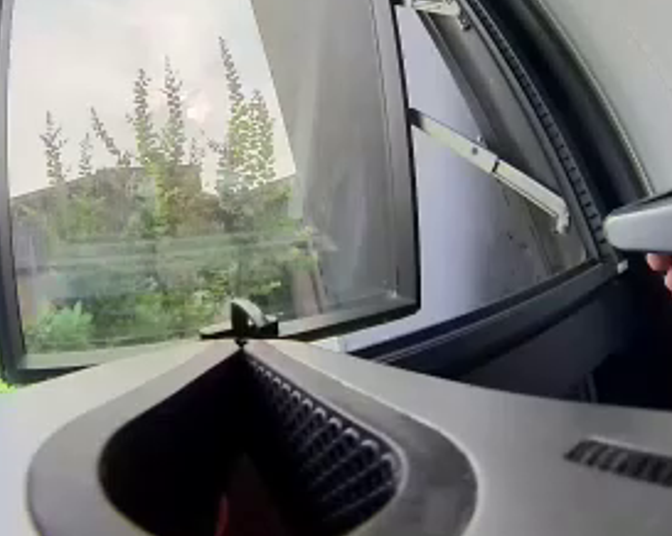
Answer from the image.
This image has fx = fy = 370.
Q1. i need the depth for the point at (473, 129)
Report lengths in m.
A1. About 0.563 m.

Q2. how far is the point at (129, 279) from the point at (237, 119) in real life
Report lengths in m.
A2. About 0.296 m.

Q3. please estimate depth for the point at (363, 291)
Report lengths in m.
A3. About 0.708 m.

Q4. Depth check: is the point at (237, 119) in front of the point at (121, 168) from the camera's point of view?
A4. No.

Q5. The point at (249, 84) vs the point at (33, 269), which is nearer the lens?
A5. The point at (33, 269).

